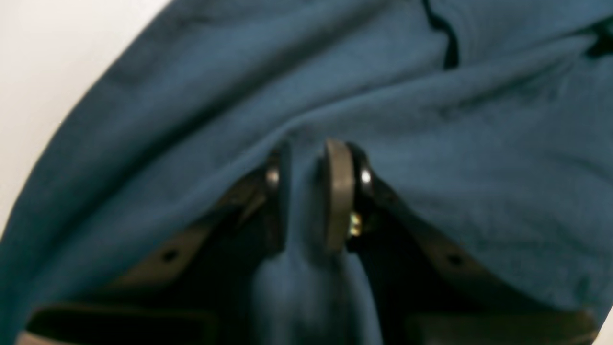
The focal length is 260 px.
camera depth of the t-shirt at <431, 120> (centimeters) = 14
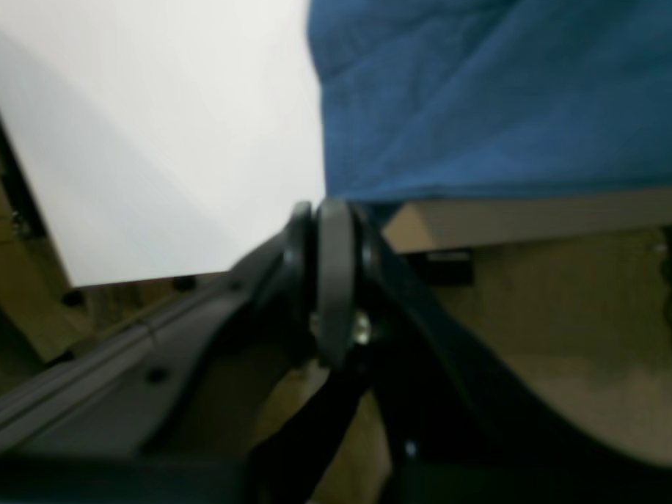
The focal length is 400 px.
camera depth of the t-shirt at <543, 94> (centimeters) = 14
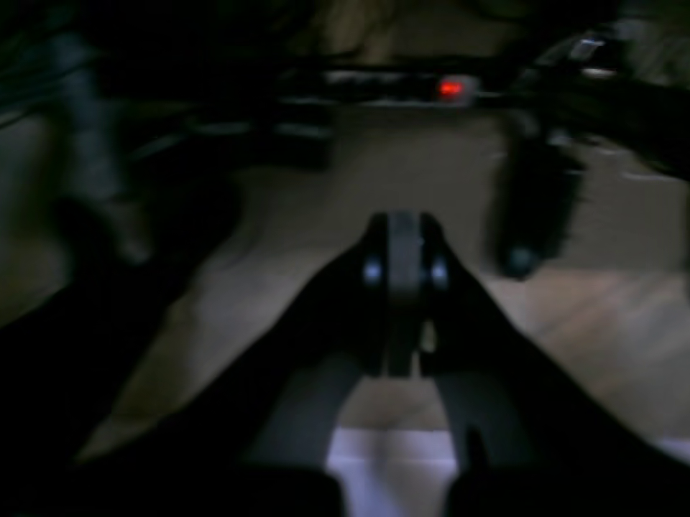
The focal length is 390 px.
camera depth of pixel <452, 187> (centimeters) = 81
